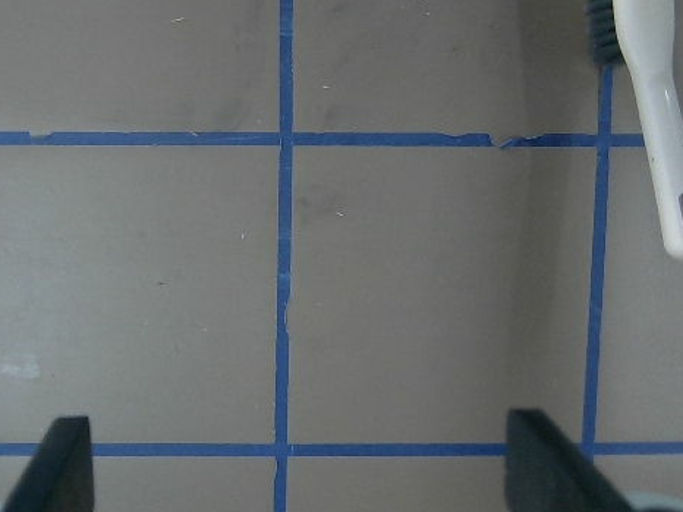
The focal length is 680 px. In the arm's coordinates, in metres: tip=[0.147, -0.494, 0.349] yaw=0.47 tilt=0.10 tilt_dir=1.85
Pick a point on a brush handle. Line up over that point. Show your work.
Brush handle: pixel (679, 203)
Where the gripper would land: (257, 256)
Error right in the image ≈ 0.269 m
Error up in the image ≈ 0.037 m
Image right, in the arm's axes = (cos(yaw), sin(yaw)) = (cos(0.47), sin(0.47)) = (0.892, 0.453)
Image up, in the arm's axes = (-sin(yaw), cos(yaw)) = (-0.453, 0.892)
Move = error right · image right + error up · image up = 0.269 · (0.892, 0.453) + 0.037 · (-0.453, 0.892) = (0.223, 0.155) m
Target = tip + move = (0.147, -0.494) + (0.223, 0.155) = (0.370, -0.339) m
Distance to move = √(0.223² + 0.155²) = 0.272 m
Lined up already (within 0.02 m)? 0.272 ≥ 0.02, so no
